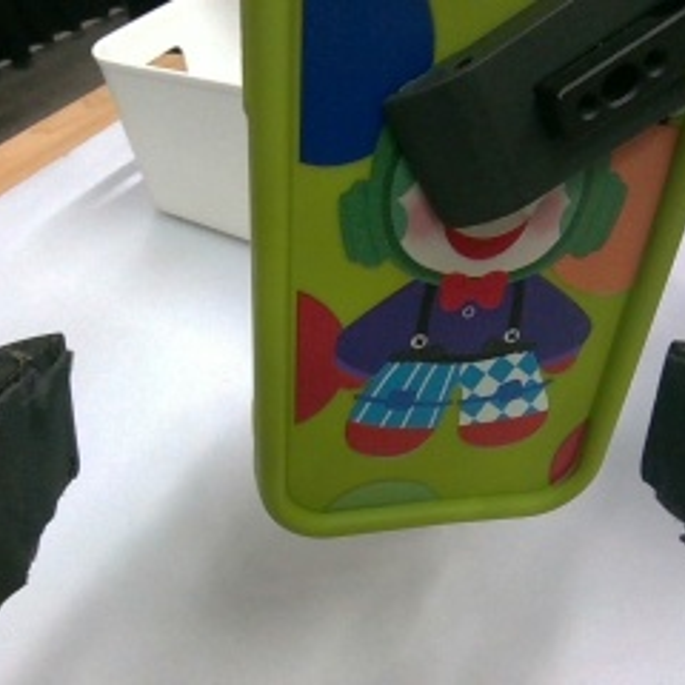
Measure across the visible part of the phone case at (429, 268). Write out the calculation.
Real size ≈ 7.6 cm
Opposite edges: (255, 268), (669, 268)
Size in the image = 669 − 255 = 414 px
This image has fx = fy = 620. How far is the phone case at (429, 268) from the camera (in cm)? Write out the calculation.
Depth = focal length × real size ÷ size in the image = 620 × 7.6 ÷ 414 = 11.4 cm
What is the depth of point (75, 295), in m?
0.323
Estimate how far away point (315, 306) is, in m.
0.107
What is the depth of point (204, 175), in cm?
31.2
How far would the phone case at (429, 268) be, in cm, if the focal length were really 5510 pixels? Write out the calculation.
Depth = focal length × real size ÷ size in the image = 5510 × 7.6 ÷ 414 = 101.1 cm
